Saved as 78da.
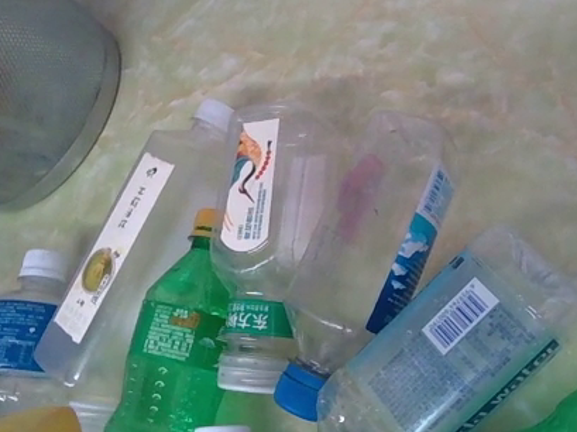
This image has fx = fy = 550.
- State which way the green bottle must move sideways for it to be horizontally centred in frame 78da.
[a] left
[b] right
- b
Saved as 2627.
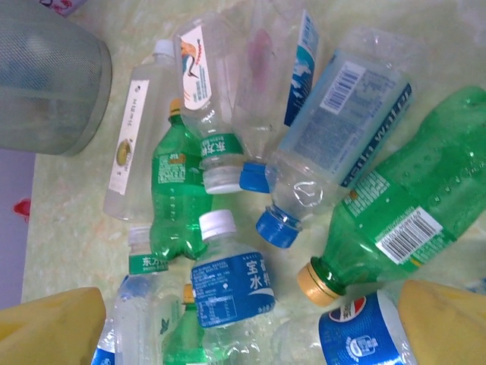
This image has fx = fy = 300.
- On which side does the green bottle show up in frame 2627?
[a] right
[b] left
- a
